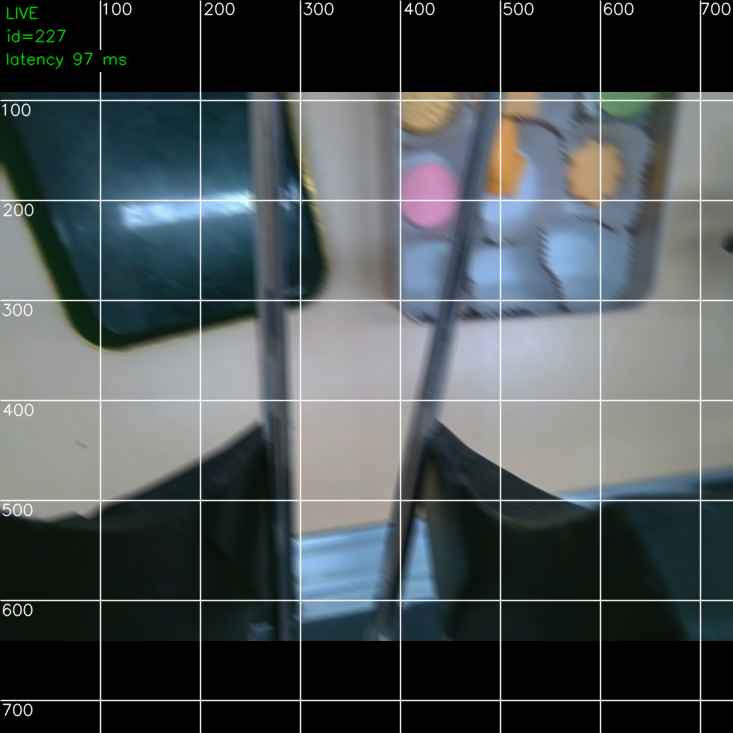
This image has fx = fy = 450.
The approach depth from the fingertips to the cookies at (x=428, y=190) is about 203 millimetres.
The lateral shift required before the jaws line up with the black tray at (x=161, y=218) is 137 millimetres left.
